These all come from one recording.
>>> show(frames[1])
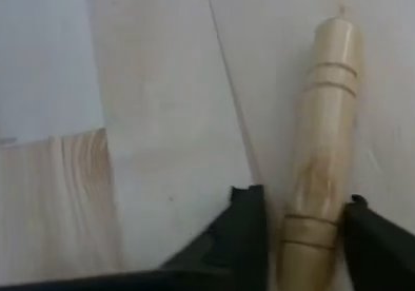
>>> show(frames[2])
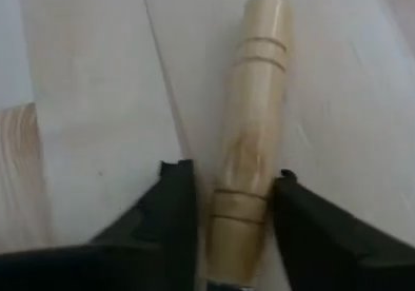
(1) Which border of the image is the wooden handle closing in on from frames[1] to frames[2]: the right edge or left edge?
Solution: left edge
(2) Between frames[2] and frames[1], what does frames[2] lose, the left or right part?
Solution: left
